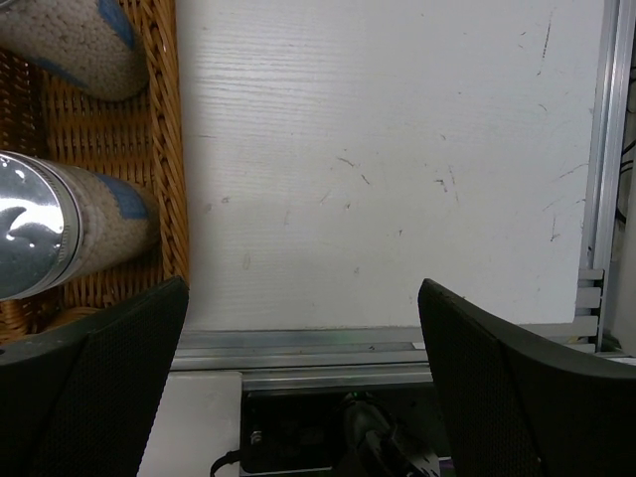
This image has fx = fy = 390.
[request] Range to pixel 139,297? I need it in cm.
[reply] 11.9
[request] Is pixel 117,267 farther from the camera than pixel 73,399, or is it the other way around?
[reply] pixel 117,267
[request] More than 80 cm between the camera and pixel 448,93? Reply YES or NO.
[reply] NO.
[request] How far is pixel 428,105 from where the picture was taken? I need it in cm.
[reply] 32.6
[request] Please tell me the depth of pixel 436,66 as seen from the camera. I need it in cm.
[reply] 32.3
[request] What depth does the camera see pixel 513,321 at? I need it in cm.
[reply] 36.1
